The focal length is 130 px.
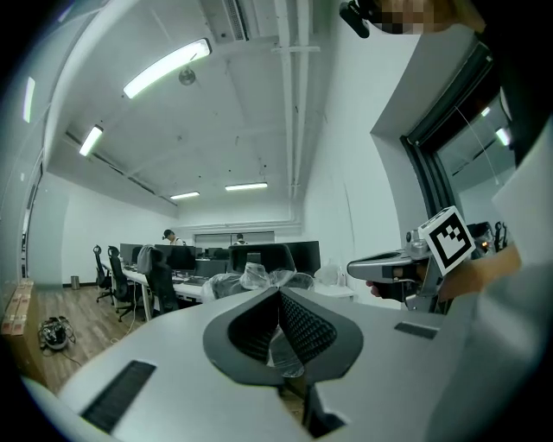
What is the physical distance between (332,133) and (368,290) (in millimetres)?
1614

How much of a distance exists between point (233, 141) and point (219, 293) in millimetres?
3066

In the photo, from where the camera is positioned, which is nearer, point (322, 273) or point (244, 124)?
point (322, 273)

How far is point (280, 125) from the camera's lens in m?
2.207

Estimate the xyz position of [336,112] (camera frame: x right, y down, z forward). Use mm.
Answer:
(608, -1119, 1041)

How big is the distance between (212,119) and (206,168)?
175.2cm

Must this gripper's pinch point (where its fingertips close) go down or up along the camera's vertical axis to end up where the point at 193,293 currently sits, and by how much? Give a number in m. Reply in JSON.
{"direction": "down", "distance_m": 0.645}

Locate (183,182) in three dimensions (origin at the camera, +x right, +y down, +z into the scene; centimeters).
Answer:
(-334.8, -139.2, 399.1)

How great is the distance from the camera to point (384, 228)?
634mm

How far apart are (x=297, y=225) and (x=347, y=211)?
11.625 ft

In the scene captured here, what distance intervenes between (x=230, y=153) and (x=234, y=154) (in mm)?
111

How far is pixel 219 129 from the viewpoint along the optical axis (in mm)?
2273

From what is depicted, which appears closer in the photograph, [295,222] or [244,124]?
[244,124]

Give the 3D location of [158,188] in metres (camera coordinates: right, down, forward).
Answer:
(-4.721, -1.307, 4.062)

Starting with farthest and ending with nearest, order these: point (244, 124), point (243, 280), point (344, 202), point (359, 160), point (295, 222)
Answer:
point (295, 222) → point (244, 124) → point (344, 202) → point (359, 160) → point (243, 280)

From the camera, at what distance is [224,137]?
2343 mm

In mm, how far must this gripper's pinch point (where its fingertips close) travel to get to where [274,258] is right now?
529

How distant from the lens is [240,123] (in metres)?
2.185

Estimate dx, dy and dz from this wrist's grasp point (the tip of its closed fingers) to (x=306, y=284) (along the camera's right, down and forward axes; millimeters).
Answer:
(127, 241, 455)

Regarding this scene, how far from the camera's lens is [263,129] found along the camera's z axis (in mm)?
2235

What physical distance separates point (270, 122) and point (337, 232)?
7.877 ft

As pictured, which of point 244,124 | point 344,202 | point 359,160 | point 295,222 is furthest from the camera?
point 295,222

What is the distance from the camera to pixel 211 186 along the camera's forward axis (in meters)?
4.409

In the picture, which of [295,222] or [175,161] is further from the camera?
[295,222]

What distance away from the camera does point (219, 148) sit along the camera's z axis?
276.6cm

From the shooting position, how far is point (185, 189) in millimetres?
4410

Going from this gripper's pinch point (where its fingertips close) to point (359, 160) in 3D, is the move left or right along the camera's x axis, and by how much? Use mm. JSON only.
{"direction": "right", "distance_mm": 606}
